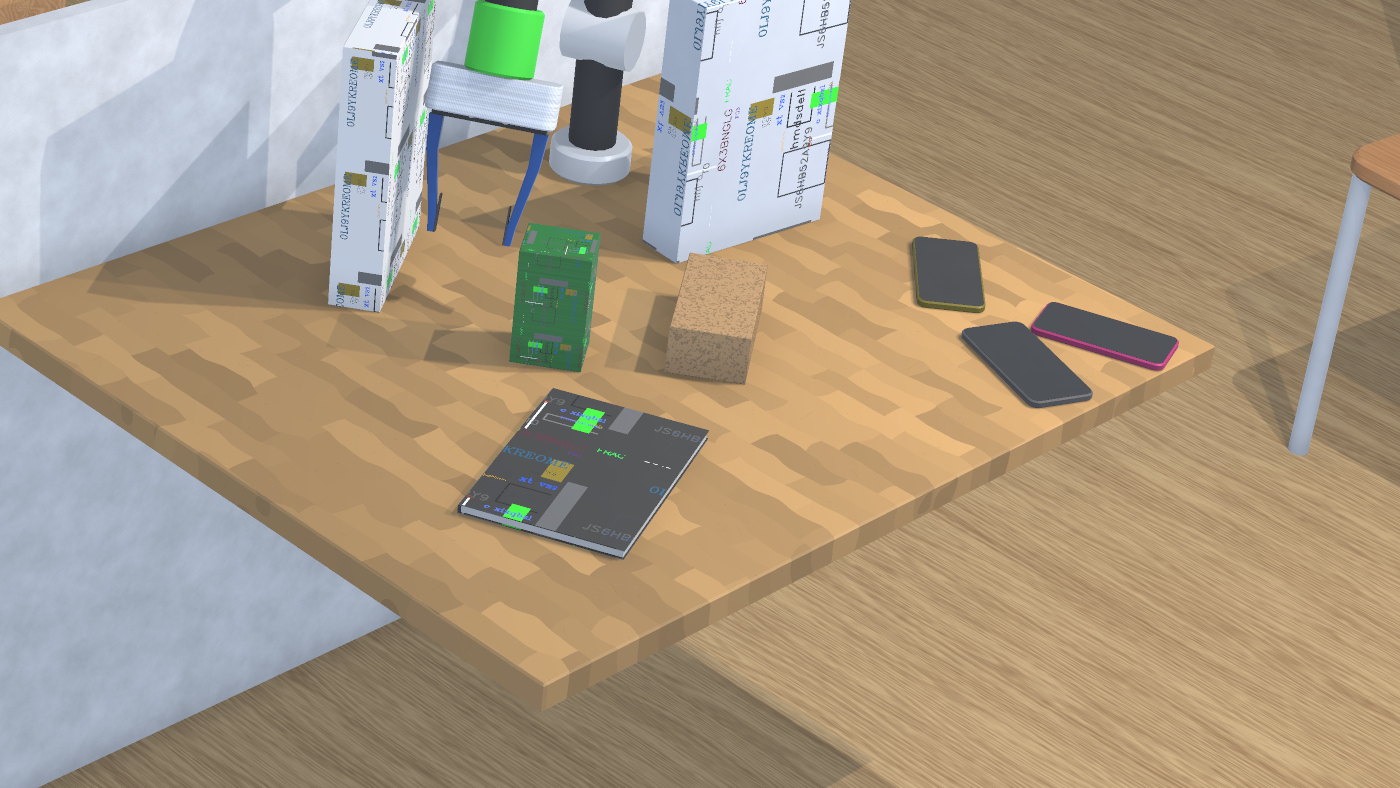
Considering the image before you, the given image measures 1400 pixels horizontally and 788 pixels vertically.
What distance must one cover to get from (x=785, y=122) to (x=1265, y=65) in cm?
244.4

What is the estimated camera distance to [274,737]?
365.9 centimetres

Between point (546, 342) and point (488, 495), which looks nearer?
point (488, 495)

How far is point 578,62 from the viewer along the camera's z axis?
347.0 centimetres

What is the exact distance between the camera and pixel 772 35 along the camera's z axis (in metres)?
3.312

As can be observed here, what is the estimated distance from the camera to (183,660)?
3625mm

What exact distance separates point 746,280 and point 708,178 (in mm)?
153

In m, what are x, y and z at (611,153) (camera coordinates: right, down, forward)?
(-0.097, -0.263, 3.506)

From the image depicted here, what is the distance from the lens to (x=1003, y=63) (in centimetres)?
552.3

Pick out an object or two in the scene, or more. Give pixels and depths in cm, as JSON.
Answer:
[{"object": "box", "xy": [554, 297], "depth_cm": 311.8}]

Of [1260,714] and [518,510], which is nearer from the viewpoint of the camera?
[518,510]

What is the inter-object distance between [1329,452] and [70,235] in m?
1.990

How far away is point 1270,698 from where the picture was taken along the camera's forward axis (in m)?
3.946

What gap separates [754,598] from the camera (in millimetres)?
2889

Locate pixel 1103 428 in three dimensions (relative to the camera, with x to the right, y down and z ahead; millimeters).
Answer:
(564, 48, 4475)

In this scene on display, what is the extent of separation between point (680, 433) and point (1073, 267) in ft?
6.353

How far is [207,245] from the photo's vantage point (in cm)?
329.8

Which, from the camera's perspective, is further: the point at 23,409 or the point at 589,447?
the point at 23,409
